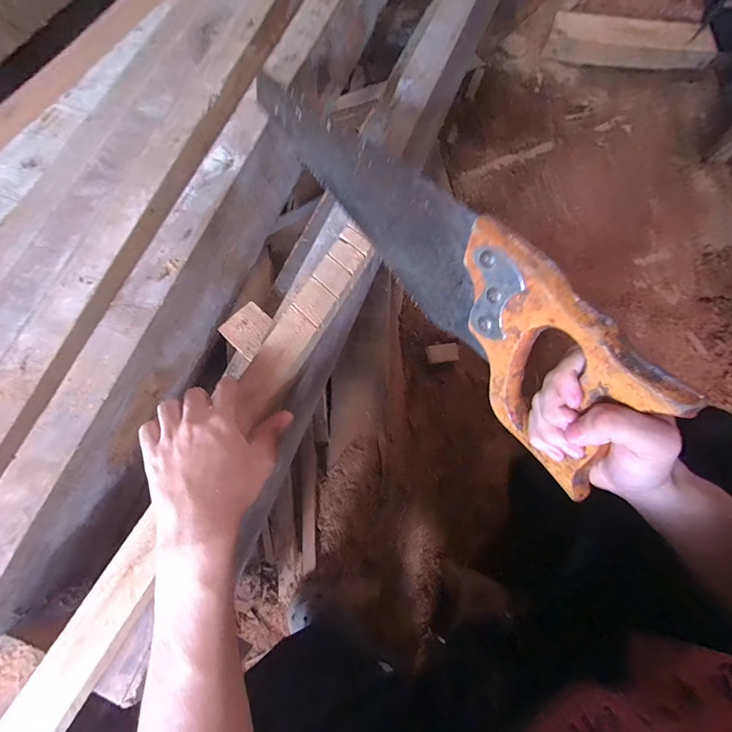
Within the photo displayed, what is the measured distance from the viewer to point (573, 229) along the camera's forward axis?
0.916 m

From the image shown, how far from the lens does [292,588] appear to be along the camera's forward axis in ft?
2.102

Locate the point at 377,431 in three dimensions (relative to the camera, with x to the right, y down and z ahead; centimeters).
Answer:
(2.3, 13.5, 73.7)

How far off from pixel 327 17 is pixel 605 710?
2.876 feet

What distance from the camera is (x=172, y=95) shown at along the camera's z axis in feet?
1.652

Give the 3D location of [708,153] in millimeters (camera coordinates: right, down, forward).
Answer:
(944, -584, 992)

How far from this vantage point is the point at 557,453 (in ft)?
0.848

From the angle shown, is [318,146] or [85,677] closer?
[85,677]

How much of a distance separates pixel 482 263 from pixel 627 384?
0.384 feet

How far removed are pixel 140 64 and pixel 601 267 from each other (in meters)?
1.013

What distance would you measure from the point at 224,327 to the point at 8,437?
0.767 ft

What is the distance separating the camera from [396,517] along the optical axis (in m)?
0.695

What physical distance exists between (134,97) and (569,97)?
1217 mm

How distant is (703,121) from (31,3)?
168.9 cm

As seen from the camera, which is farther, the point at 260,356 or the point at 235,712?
the point at 260,356

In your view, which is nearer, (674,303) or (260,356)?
(260,356)

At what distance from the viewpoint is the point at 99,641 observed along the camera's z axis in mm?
275

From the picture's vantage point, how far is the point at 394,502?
0.700 meters

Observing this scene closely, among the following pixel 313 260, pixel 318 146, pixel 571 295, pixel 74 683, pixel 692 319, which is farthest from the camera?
pixel 692 319

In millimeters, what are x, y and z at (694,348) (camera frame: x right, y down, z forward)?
(744, -41, 816)

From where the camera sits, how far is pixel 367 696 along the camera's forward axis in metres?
0.570

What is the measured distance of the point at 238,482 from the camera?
26.9 cm

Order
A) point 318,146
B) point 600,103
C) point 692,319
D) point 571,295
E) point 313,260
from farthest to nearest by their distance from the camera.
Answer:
point 600,103 → point 692,319 → point 318,146 → point 313,260 → point 571,295
